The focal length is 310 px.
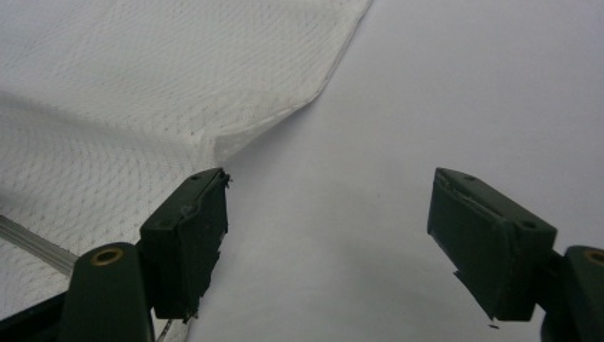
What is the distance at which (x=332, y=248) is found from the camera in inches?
5.91

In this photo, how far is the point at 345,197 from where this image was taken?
162 mm

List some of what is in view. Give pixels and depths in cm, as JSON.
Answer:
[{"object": "bare sheet", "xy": [462, 86], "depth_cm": 18.9}]

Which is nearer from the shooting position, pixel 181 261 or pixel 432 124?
pixel 181 261

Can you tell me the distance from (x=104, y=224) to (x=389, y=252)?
0.148 meters

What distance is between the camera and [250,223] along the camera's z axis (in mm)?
159

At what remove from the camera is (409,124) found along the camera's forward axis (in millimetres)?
179

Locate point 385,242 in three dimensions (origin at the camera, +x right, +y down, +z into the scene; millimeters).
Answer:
(41, 35, 150)

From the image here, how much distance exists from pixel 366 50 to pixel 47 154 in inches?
8.36

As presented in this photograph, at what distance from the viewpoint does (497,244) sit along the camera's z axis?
70 mm

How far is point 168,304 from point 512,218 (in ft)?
0.268

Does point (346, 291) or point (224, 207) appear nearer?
point (224, 207)

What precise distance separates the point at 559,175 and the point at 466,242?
12.0 centimetres

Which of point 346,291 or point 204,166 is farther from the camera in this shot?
point 204,166

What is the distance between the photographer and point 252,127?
0.613ft

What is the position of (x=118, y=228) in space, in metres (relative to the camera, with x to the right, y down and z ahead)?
(-0.096, 0.031, 0.162)

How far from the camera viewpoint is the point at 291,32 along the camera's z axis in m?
0.224

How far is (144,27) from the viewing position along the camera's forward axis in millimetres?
240
